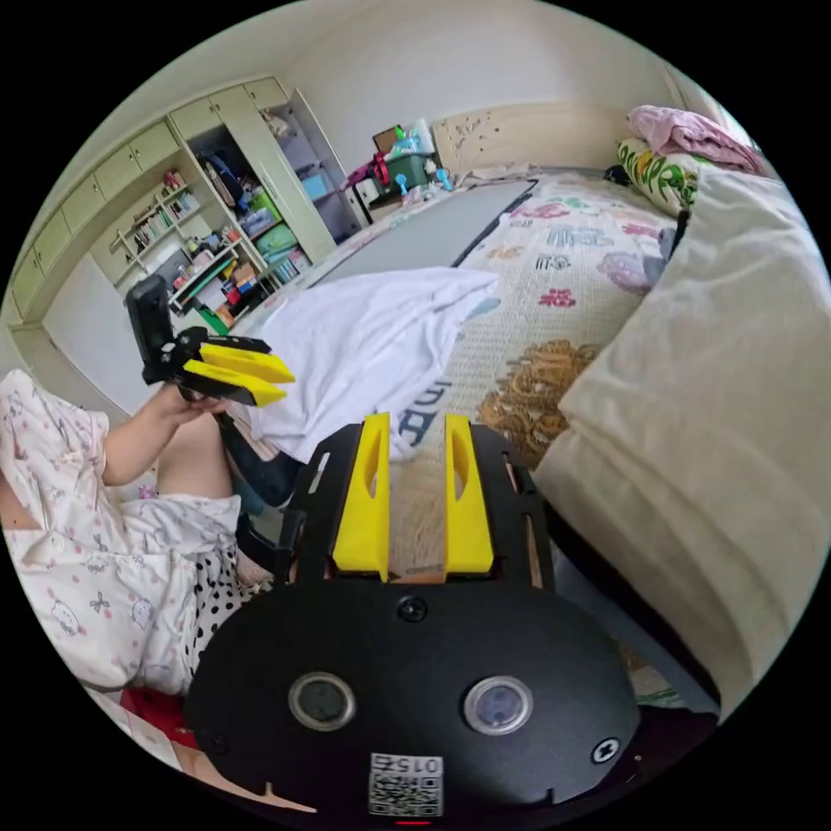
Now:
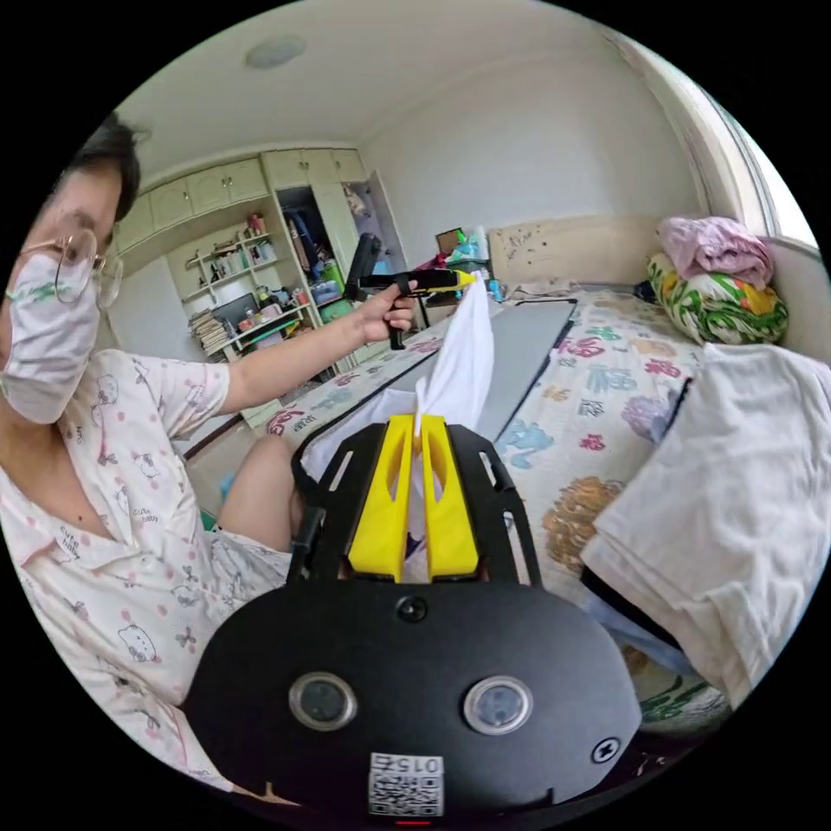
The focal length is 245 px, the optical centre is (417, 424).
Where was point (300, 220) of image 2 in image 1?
[218, 159]
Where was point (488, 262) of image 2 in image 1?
[434, 154]
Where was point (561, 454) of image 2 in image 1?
[511, 315]
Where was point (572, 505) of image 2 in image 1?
[528, 383]
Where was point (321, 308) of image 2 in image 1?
[256, 240]
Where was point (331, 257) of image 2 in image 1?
[258, 185]
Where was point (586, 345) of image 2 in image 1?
[546, 210]
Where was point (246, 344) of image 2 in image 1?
[184, 300]
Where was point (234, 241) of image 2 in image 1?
[152, 205]
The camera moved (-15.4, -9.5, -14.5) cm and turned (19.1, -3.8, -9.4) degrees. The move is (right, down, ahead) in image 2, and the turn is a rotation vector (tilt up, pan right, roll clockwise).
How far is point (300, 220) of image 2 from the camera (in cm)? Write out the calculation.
Same point in image 1: (218, 159)
Lens distortion: too large to triangulate
Depth ~ 251.7 cm
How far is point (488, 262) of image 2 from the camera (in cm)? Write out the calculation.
Same point in image 1: (434, 154)
Lens distortion: too large to triangulate
Depth ~ 265.8 cm
